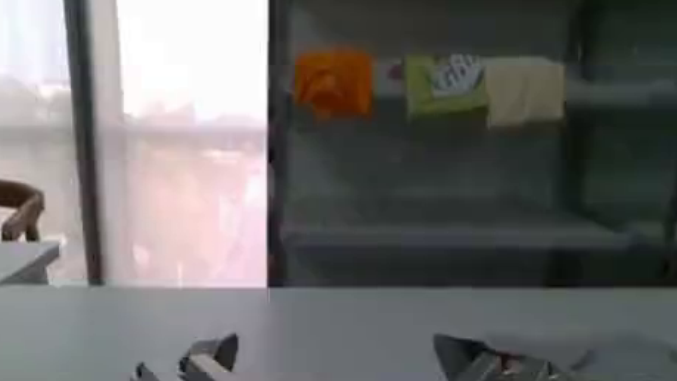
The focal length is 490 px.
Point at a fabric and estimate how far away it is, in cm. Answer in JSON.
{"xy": [524, 77], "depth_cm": 114.6}
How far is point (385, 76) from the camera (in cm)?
117.1
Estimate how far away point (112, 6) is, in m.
1.652
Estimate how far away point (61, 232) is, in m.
1.861
